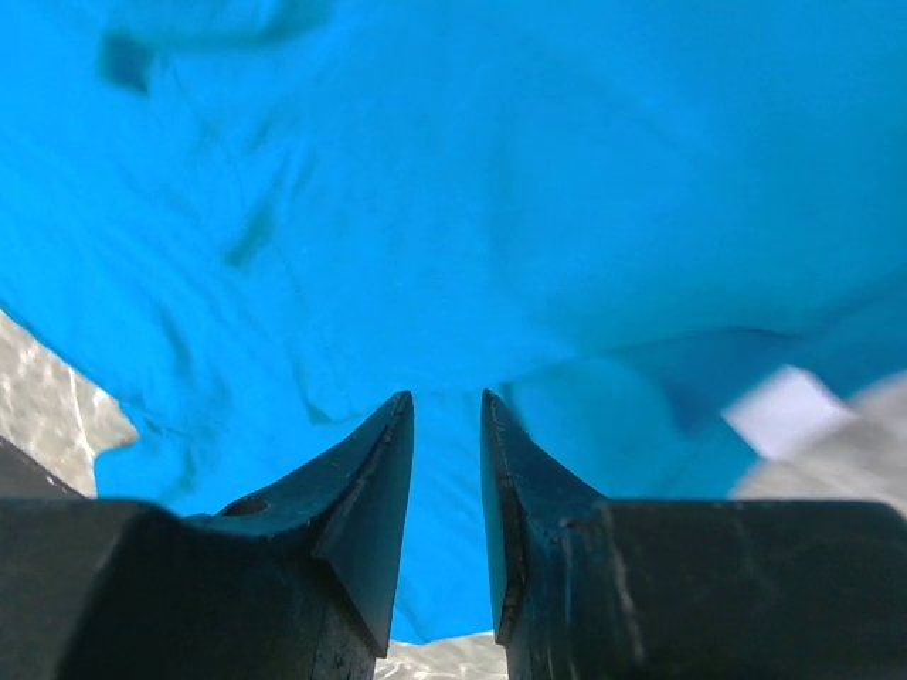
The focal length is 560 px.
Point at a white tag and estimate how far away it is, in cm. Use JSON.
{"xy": [788, 411], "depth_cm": 16.5}
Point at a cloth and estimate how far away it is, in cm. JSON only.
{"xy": [285, 213], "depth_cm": 20.8}
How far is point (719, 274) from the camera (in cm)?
15.7
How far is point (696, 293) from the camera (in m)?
0.161
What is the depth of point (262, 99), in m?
0.191
